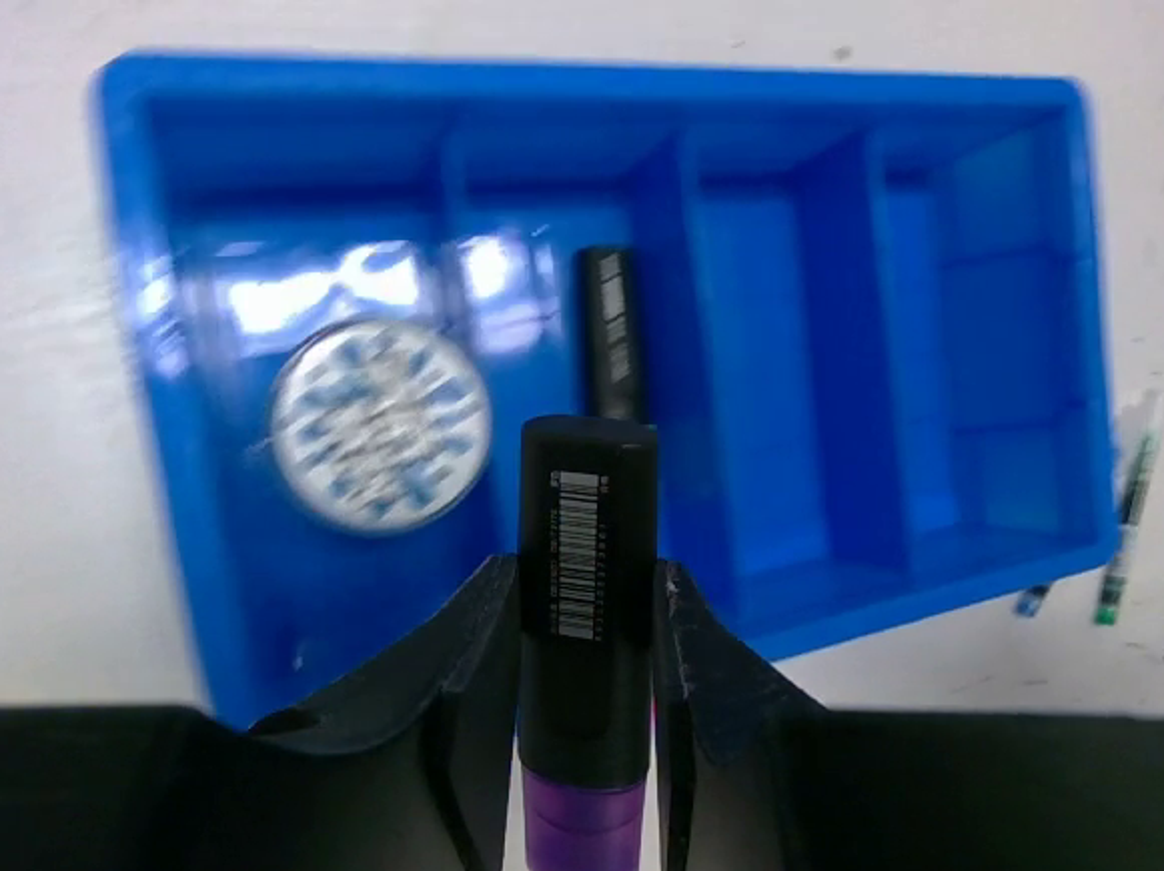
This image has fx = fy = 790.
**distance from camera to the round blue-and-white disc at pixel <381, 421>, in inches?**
Its depth is about 9.0 in.

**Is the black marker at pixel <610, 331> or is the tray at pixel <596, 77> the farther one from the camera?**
That's the black marker.

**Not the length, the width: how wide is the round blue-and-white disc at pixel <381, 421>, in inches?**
Close to 2.5 in.

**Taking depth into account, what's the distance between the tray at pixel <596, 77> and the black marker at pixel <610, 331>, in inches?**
Around 3.9 in.

